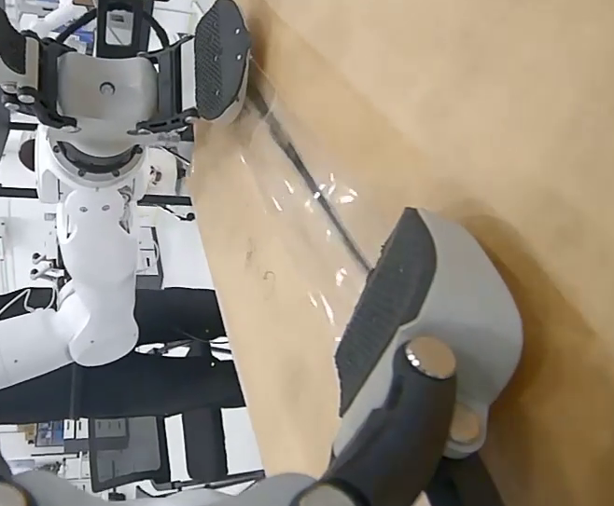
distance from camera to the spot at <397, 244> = 10 centimeters
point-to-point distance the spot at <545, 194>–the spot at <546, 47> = 3 centimeters
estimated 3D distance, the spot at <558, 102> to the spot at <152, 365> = 105 centimeters
